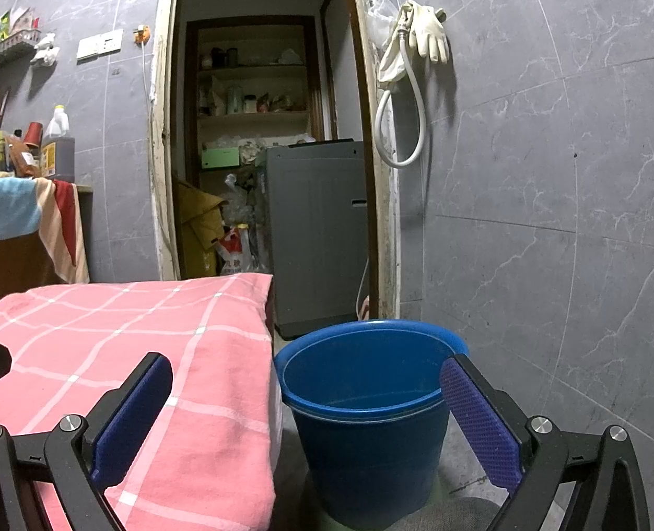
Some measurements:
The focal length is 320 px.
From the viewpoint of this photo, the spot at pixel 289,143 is 2.149 meters away.
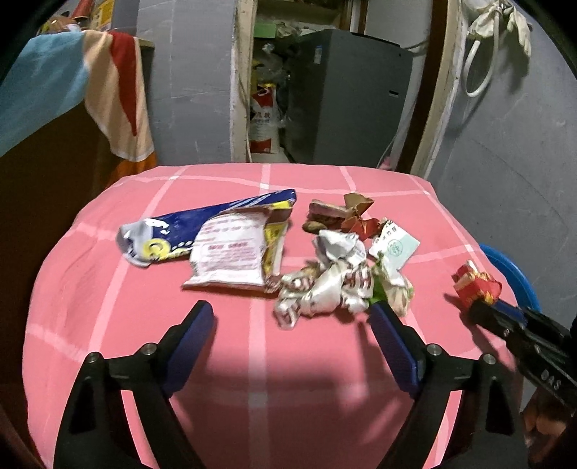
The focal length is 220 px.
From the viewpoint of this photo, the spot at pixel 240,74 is 0.438 meters away.
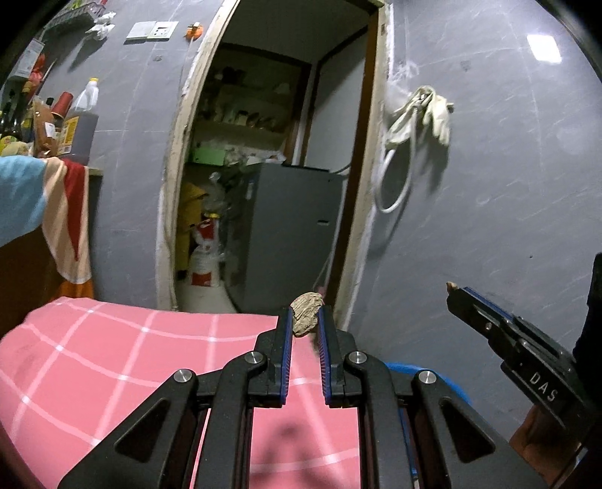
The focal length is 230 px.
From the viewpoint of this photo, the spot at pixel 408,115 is 0.668 meters away.
